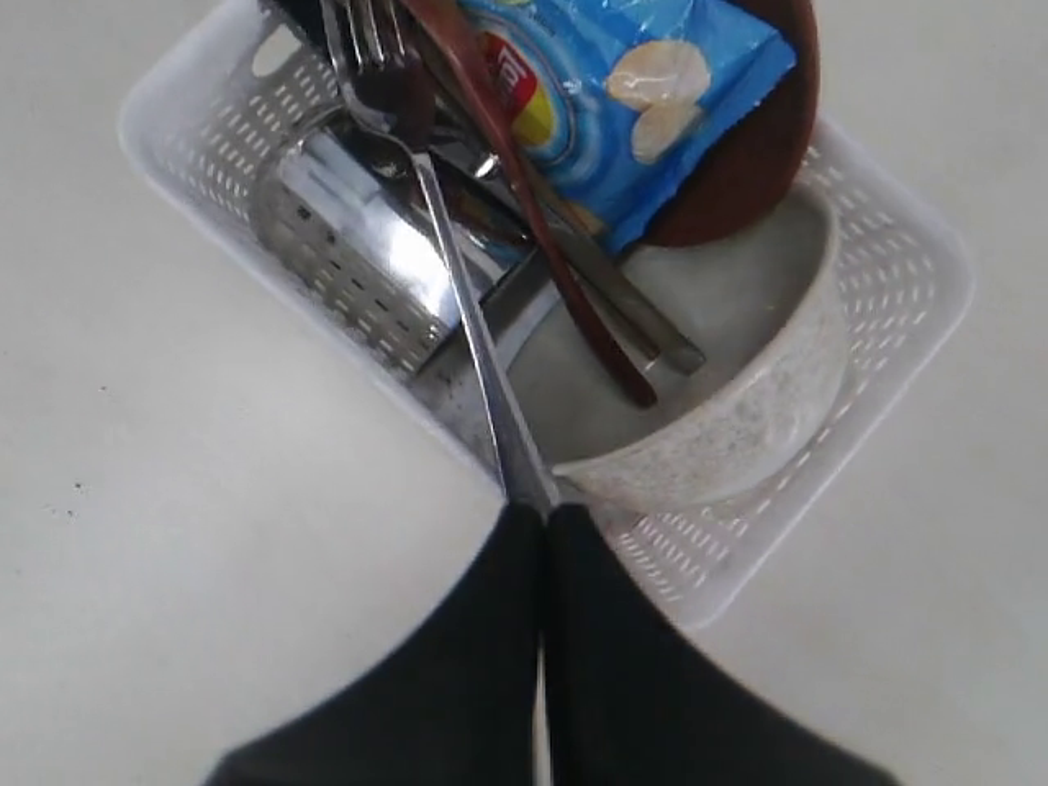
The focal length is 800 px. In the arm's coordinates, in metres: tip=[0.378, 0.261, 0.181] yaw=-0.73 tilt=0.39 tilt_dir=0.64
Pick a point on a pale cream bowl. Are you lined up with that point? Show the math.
Pale cream bowl: pixel (737, 436)
Spot straight below the gripper: (489, 491)
Gap right in the image ≈ 0.065 m
Gap up in the image ≈ 0.018 m
Image right, in the arm's axes = (cos(yaw), sin(yaw)) = (cos(-0.73), sin(-0.73)) = (0.745, -0.667)
Image up, in the arm's axes = (-sin(yaw), cos(yaw)) = (0.667, 0.745)
Move = gap right * image right + gap up * image up = 0.065 * (0.745, -0.667) + 0.018 * (0.667, 0.745) = (0.060, -0.030) m
New position = tip + move = (0.378, 0.261) + (0.060, -0.030) = (0.438, 0.231) m
Distance to move = sqrt(0.060^2 + (-0.030)^2) = 0.067 m
Lined up (within 0.02 m)? 0.067 >= 0.02, so no
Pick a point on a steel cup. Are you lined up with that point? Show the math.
Steel cup: pixel (352, 221)
Spot straight below the gripper: (489, 491)
Gap right in the image ≈ -0.043 m
Gap up in the image ≈ 0.080 m
Image right, in the arm's axes = (cos(yaw), sin(yaw)) = (cos(-0.73), sin(-0.73)) = (0.745, -0.667)
Image up, in the arm's axes = (-sin(yaw), cos(yaw)) = (0.667, 0.745)
Move = gap right * image right + gap up * image up = -0.043 * (0.745, -0.667) + 0.080 * (0.667, 0.745) = (0.021, 0.088) m
New position = tip + move = (0.378, 0.261) + (0.021, 0.088) = (0.399, 0.349) m
Distance to move = sqrt(0.021^2 + 0.088^2) = 0.090 m
Lined up (within 0.02 m)? 0.090 >= 0.02, so no
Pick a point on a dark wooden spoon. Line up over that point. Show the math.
Dark wooden spoon: pixel (557, 277)
Spot straight below the gripper: (489, 491)
Gap right in the image ≈ 0.023 m
Gap up in the image ≈ 0.065 m
Image right, in the arm's axes = (cos(yaw), sin(yaw)) = (cos(-0.73), sin(-0.73)) = (0.745, -0.667)
Image up, in the arm's axes = (-sin(yaw), cos(yaw)) = (0.667, 0.745)
Move = gap right * image right + gap up * image up = 0.023 * (0.745, -0.667) + 0.065 * (0.667, 0.745) = (0.060, 0.033) m
New position = tip + move = (0.378, 0.261) + (0.060, 0.033) = (0.438, 0.294) m
Distance to move = sqrt(0.060^2 + 0.033^2) = 0.068 m
Lined up before moving (within 0.02 m)? 0.068 >= 0.02, so no
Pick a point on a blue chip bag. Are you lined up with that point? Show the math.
Blue chip bag: pixel (623, 84)
Spot straight below the gripper: (489, 491)
Gap right in the image ≈ 0.032 m
Gap up in the image ≈ 0.110 m
Image right, in the arm's axes = (cos(yaw), sin(yaw)) = (cos(-0.73), sin(-0.73)) = (0.745, -0.667)
Image up, in the arm's axes = (-sin(yaw), cos(yaw)) = (0.667, 0.745)
Move = gap right * image right + gap up * image up = 0.032 * (0.745, -0.667) + 0.110 * (0.667, 0.745) = (0.097, 0.061) m
New position = tip + move = (0.378, 0.261) + (0.097, 0.061) = (0.475, 0.322) m
Distance to move = sqrt(0.097^2 + 0.061^2) = 0.115 m
Lined up (within 0.02 m)? 0.115 >= 0.02, so no
